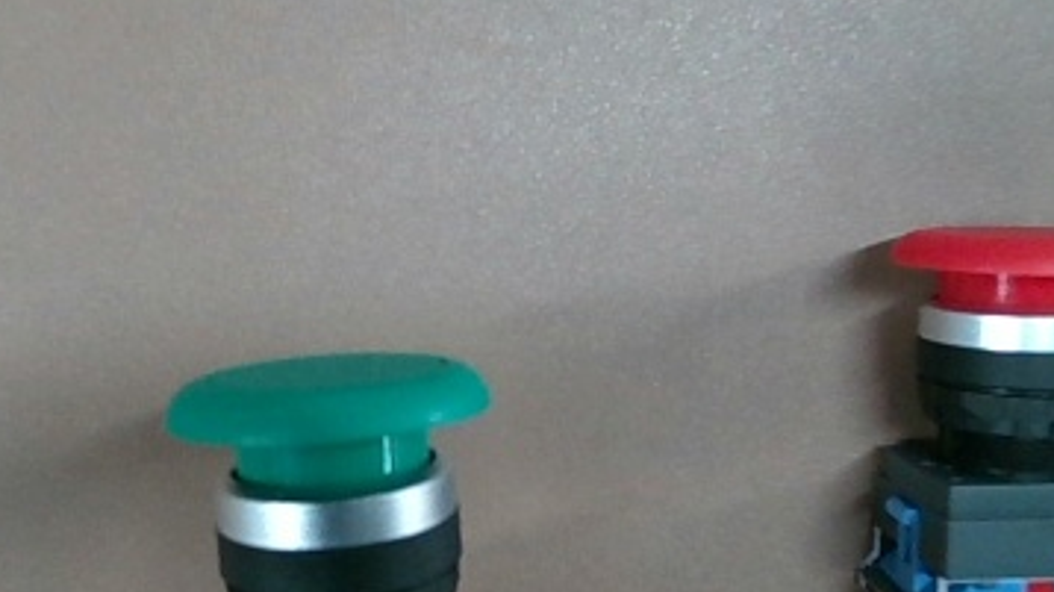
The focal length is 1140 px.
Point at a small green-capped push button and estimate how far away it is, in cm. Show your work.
Pixel: (322, 425)
Edge pixels: (169, 427), (428, 427)
Size in pixels = 428 − 169 = 259 px
Actual size ≈ 3.1 cm
Depth = focal length × actual size ÷ size in pixels = 1140 × 3.1 ÷ 259 = 13.6 cm
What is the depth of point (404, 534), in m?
0.130
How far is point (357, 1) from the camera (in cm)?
19.4
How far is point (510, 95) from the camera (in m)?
0.195
